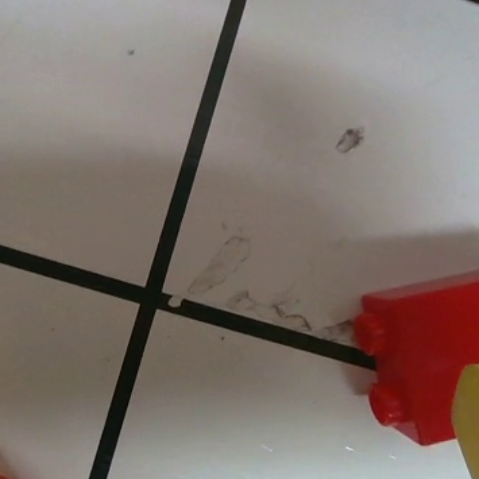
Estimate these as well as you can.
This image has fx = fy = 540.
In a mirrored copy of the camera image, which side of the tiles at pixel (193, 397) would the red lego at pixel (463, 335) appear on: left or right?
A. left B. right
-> A
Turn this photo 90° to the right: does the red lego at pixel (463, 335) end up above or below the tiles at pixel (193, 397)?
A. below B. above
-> A
